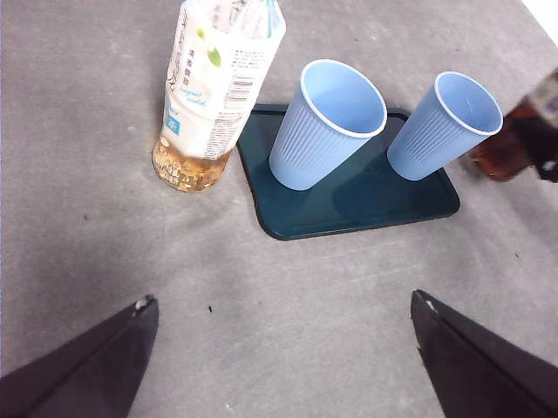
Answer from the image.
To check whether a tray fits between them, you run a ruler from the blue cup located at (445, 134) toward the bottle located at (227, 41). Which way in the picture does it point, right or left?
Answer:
left
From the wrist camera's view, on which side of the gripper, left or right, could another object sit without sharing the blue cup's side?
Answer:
left
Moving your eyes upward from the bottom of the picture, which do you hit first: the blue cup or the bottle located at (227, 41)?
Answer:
the blue cup
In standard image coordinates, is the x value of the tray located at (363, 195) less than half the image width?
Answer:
no
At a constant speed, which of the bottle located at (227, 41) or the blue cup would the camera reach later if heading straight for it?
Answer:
the blue cup
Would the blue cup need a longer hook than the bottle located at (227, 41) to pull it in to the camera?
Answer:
yes
